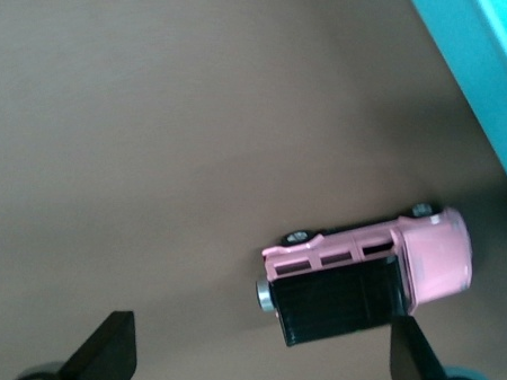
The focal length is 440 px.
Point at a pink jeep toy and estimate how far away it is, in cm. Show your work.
Pixel: (336, 281)
Opposite edges: (259, 296), (470, 248)
Size in pixels = sqrt((470 - 259)^2 + (296 - 248)^2) = 216 px
Actual size: about 12.7 cm
Distance = focal length * actual size / size in pixels = 440 * 12.7 / 216 = 25.9 cm
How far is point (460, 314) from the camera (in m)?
0.292
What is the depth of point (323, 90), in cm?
26.0
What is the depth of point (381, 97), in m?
0.262
